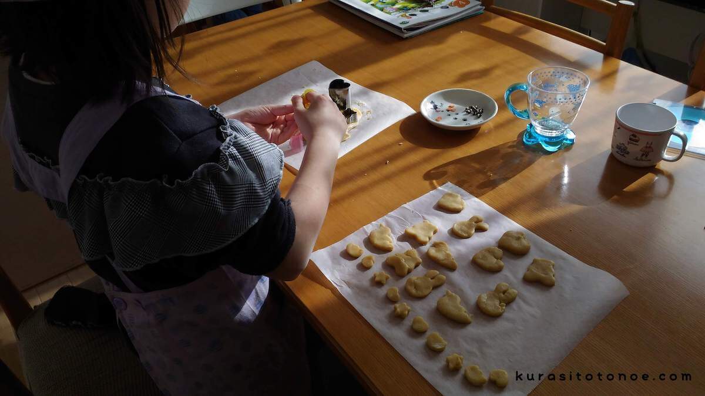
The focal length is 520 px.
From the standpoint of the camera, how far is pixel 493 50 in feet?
4.13

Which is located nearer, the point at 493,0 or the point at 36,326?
the point at 36,326

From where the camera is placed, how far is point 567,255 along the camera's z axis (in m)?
0.74

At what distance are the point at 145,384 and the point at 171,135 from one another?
563 millimetres

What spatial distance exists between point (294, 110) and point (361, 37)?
19.6 inches

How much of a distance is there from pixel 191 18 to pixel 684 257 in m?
1.41

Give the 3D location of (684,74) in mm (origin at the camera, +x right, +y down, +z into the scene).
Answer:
(1604, -599, 2496)

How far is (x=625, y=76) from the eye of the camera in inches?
43.6

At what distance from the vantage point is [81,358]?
977 millimetres

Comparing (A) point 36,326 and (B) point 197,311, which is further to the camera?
(A) point 36,326

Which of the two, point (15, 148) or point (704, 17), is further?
point (704, 17)

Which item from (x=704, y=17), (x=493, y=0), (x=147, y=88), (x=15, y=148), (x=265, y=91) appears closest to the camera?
(x=147, y=88)

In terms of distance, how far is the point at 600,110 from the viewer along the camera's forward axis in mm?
1018

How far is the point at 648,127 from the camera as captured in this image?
2.89 ft

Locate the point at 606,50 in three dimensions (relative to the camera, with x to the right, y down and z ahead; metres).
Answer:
(0.58, -0.34, 1.19)

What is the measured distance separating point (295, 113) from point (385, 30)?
1.86 ft

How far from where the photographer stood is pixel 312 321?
696 millimetres

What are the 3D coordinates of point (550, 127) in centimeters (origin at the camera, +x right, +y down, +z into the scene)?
(36, -13, 94)

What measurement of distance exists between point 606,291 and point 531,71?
2.06 ft

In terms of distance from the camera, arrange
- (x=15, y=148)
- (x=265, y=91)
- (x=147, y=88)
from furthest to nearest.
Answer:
1. (x=265, y=91)
2. (x=15, y=148)
3. (x=147, y=88)

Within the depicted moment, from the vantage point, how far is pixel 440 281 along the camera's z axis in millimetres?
719

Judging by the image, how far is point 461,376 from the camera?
0.61 meters

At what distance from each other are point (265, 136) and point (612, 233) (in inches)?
24.8
